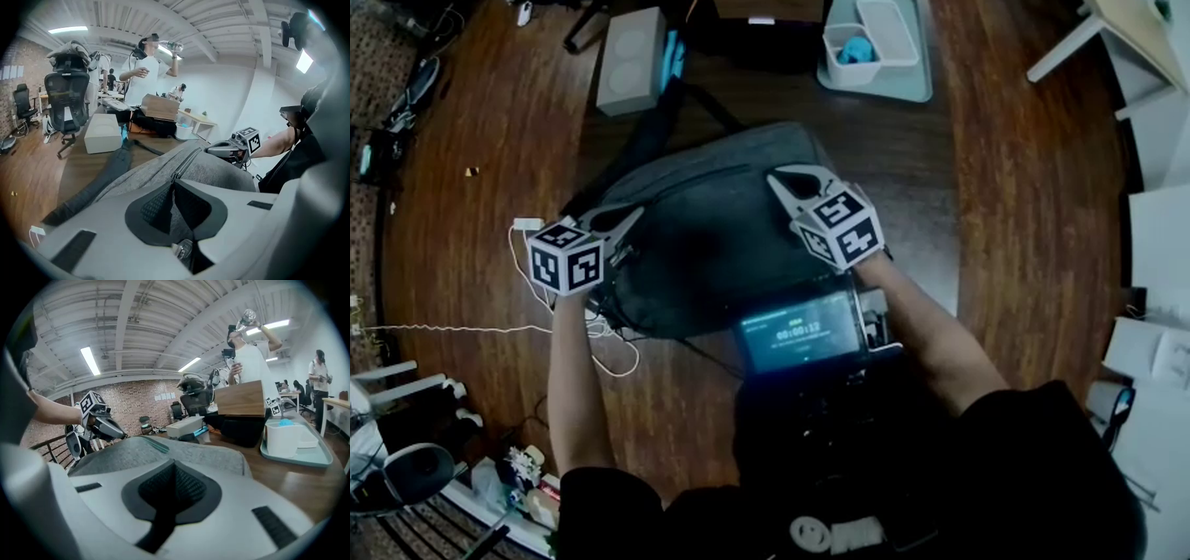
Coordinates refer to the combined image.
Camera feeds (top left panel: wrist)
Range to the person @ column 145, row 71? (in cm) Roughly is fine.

59

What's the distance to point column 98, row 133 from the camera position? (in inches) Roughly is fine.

8

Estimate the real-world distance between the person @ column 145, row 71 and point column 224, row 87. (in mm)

2594

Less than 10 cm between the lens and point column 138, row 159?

nope

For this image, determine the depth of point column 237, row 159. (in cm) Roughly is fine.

23

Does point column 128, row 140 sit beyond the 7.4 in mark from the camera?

yep

